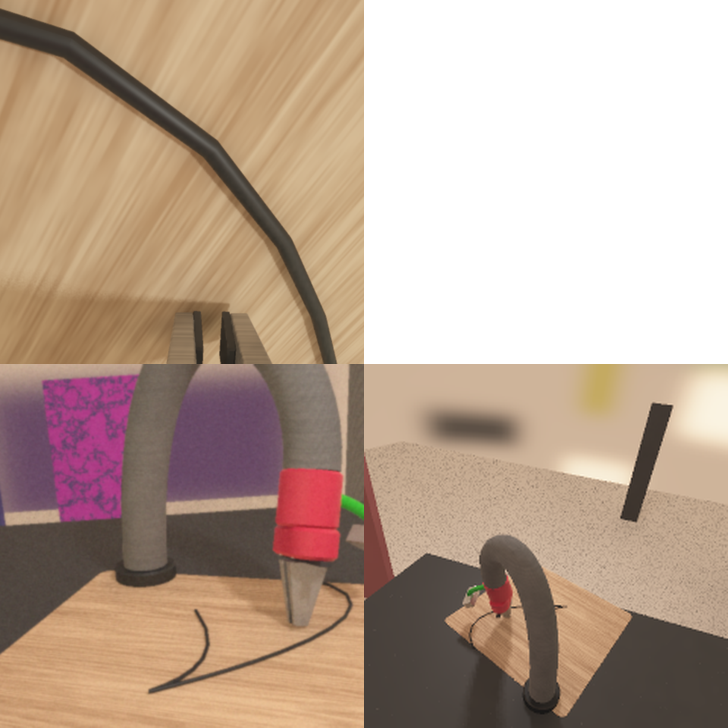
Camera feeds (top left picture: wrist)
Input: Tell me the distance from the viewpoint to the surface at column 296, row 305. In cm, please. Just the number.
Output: 12.1
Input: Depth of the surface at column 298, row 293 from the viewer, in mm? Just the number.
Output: 117
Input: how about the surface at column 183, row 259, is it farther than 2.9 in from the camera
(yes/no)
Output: yes
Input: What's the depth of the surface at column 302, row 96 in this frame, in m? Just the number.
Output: 0.082
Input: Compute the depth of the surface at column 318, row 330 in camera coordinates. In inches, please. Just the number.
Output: 4.8
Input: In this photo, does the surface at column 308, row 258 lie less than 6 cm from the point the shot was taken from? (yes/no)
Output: no
